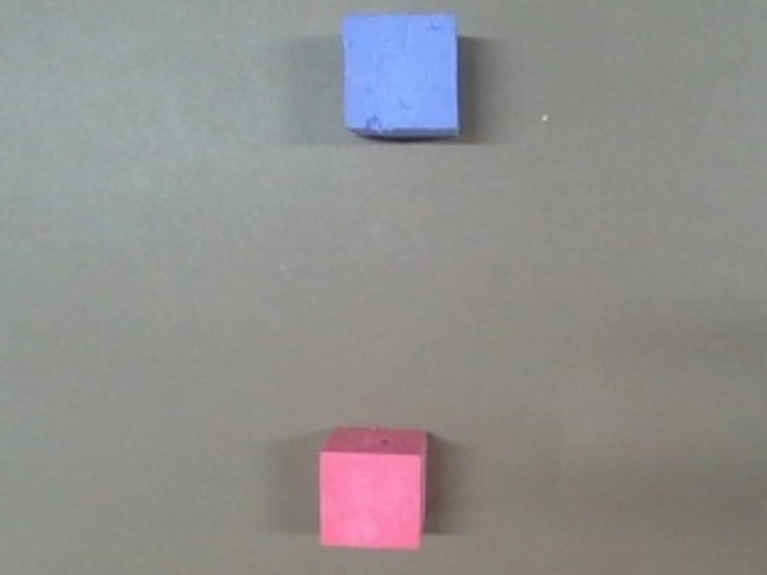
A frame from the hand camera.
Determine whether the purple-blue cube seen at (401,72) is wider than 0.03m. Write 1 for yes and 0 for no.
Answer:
1
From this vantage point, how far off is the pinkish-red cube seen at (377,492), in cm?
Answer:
Approximately 56cm.
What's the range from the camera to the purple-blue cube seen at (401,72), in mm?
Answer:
Somewhere near 511mm.
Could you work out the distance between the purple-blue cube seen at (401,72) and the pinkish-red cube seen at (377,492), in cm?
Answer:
24cm
